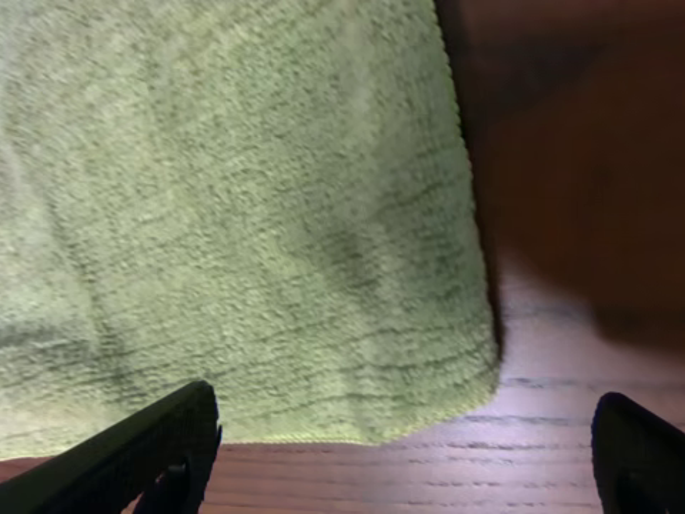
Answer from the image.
[INFO] the green cloth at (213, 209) L-R distance from jaws: Left: 5.6 centimetres
